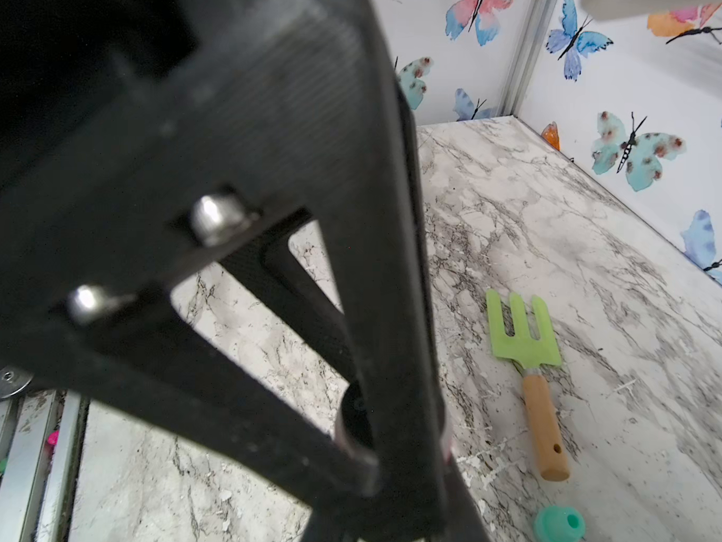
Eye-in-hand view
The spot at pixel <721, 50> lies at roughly forty centimetres from the camera.
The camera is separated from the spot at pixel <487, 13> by sixty-two centimetres.
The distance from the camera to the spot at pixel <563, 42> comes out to sixty centimetres.
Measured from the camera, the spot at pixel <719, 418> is thirty-two centimetres away.
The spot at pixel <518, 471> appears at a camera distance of twenty-nine centimetres.
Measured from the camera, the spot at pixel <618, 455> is twenty-nine centimetres away.
